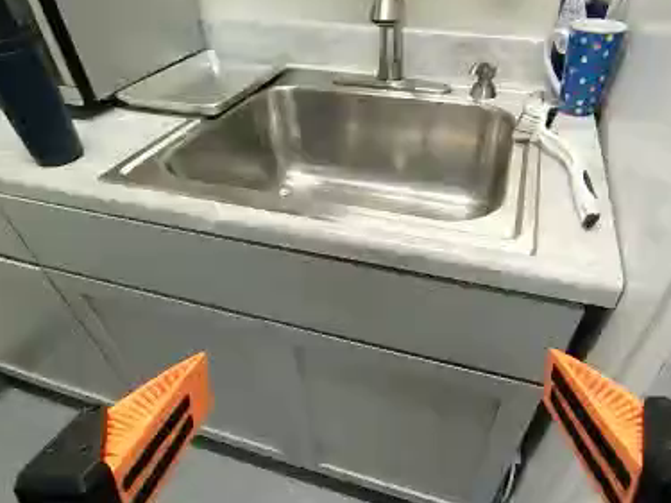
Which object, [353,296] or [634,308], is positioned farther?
[353,296]

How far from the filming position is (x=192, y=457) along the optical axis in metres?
1.133

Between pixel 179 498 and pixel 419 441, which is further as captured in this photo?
pixel 179 498

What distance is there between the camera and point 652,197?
398 millimetres

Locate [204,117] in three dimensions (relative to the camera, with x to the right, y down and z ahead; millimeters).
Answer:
(-237, -246, 821)

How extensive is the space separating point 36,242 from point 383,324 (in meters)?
0.618

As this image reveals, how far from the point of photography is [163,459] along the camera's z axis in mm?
147

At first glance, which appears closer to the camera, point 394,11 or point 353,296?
point 353,296

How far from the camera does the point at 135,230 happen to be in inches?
26.11

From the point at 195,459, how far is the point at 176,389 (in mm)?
1132

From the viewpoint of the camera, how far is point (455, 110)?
0.815m

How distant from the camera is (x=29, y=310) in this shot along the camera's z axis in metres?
0.973

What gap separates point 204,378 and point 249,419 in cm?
85.0

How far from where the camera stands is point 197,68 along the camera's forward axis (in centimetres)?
102.7

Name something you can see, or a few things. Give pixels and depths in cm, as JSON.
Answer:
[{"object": "tray", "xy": [199, 85], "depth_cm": 94.8}, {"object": "blue dotted cup", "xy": [593, 68], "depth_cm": 67.5}, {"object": "white brush", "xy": [569, 169], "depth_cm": 58.4}]

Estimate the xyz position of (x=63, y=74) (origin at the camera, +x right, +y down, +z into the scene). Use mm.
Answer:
(-462, -302, 782)

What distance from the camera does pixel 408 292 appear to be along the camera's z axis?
0.539m

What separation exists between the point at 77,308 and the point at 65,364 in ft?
1.059
